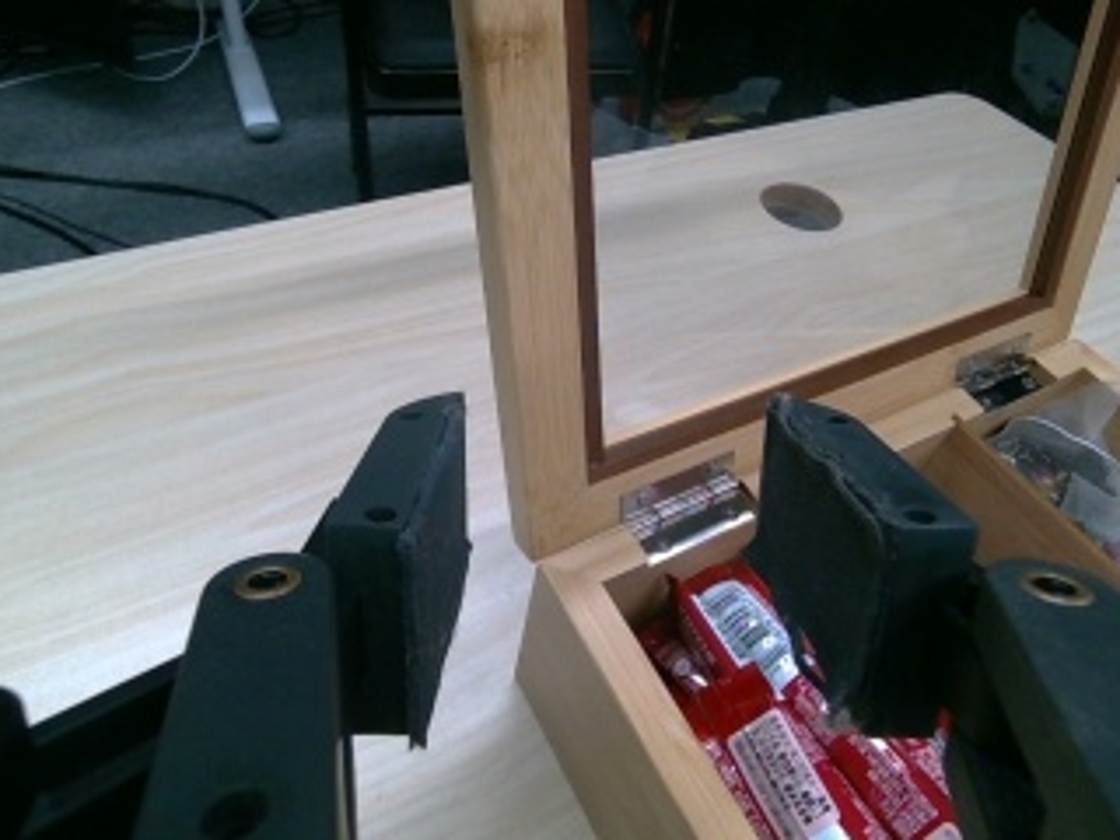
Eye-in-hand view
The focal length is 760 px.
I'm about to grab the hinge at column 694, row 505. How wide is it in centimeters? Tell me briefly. The span of the hinge at column 694, row 505 from edge to edge is 1.9 centimeters.
